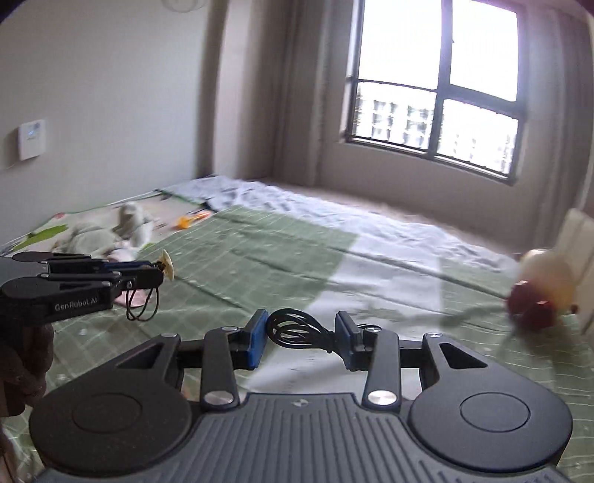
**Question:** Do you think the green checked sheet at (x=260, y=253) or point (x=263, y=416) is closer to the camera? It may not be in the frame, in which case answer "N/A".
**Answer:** Point (x=263, y=416)

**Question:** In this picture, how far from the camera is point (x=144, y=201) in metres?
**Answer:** 1.14 meters

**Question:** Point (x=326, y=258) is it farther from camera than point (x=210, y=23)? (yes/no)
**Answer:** No

